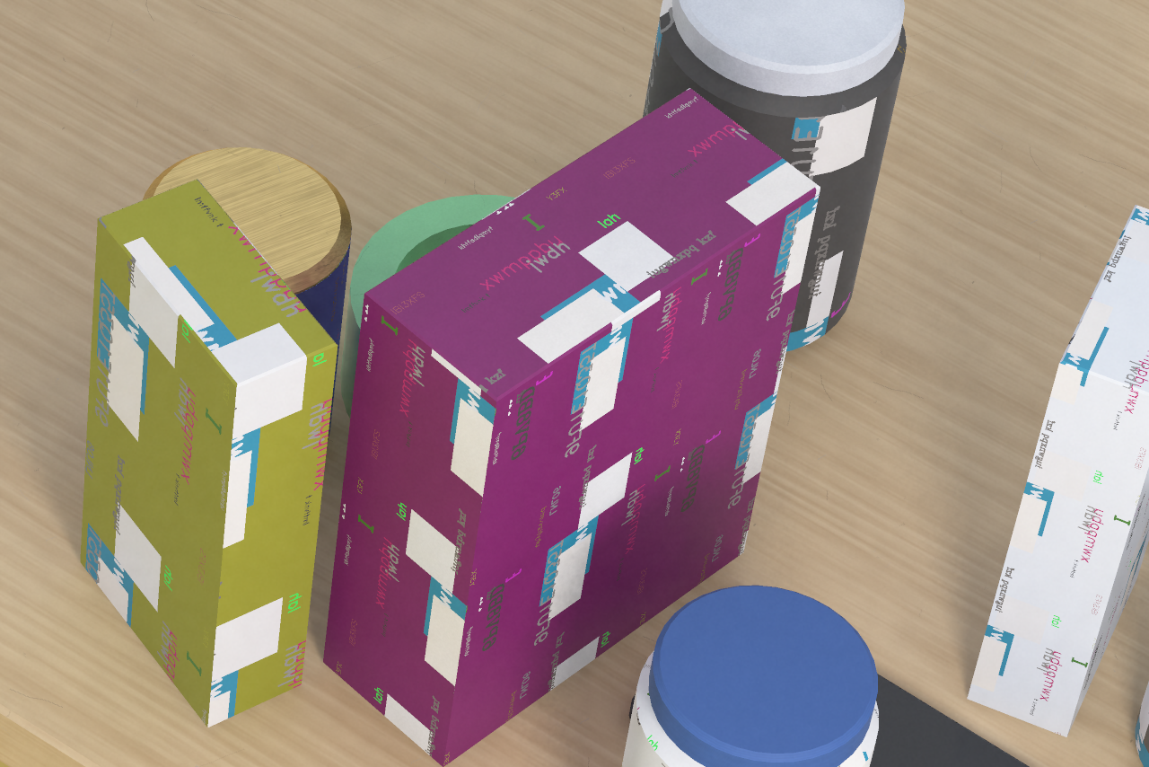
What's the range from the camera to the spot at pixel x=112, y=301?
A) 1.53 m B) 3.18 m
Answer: A
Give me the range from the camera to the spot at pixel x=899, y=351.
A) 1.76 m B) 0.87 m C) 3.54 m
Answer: A
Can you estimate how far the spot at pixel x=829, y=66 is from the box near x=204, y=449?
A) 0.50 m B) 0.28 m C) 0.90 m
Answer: B
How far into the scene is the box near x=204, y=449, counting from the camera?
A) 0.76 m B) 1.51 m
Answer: B
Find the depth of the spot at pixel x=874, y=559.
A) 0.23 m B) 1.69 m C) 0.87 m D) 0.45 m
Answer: B
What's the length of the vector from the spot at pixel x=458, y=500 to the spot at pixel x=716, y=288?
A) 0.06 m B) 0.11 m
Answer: B
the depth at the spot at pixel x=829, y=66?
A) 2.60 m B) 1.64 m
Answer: B
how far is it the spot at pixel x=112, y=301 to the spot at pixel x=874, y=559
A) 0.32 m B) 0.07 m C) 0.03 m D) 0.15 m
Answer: A
